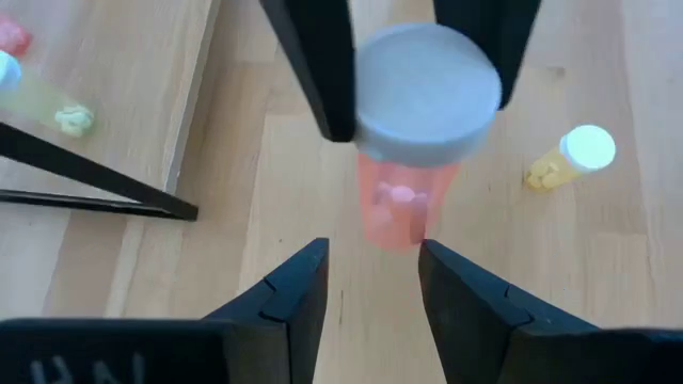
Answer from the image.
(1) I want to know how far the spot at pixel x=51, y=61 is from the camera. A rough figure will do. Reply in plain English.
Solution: Depth: 25 cm.
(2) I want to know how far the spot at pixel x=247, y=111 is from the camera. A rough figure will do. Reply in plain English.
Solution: Depth: 28 cm.
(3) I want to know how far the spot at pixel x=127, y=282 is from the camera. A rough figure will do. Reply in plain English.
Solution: Depth: 25 cm.
